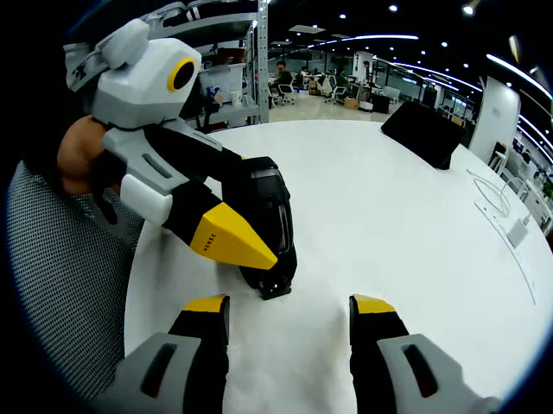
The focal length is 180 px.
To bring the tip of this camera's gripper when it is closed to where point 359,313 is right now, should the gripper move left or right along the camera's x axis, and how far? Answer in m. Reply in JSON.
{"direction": "right", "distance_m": 0.037}

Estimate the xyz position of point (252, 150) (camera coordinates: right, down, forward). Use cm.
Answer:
(-6.0, -11.8, 33.7)

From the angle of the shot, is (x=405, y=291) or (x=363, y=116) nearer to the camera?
(x=405, y=291)

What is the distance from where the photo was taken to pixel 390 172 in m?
0.285

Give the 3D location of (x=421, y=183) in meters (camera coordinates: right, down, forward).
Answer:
(0.252, -0.052, 0.266)

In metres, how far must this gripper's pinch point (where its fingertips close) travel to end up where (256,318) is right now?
0.034

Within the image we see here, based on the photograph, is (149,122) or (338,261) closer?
(149,122)

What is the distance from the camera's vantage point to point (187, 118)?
816 millimetres

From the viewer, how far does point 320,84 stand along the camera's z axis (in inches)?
157.91

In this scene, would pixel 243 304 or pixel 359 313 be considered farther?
pixel 243 304

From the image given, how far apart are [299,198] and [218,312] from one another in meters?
0.172

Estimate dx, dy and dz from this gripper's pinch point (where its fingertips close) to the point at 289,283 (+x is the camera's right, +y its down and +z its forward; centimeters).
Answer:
(0.0, -0.6, 1.1)

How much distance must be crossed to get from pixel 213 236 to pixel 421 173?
0.384 metres

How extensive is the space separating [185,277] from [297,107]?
4.082 metres

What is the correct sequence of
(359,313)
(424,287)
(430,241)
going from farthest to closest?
(430,241) → (424,287) → (359,313)

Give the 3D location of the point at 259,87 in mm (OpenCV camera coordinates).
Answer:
(-125, -637, 778)

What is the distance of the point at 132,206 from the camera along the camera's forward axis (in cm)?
7.6

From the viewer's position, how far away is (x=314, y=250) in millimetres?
173

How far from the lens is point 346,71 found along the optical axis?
4.215 meters

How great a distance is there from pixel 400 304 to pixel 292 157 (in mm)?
274

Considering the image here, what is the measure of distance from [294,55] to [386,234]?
6.318 meters

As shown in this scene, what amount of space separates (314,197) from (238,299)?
0.151 meters

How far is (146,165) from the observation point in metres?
0.084

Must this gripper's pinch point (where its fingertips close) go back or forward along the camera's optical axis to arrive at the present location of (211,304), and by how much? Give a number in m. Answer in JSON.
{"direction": "back", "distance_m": 0.036}

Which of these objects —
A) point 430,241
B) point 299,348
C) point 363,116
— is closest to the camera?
point 299,348

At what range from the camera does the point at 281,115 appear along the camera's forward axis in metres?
3.072

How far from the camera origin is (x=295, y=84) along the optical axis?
429.9cm
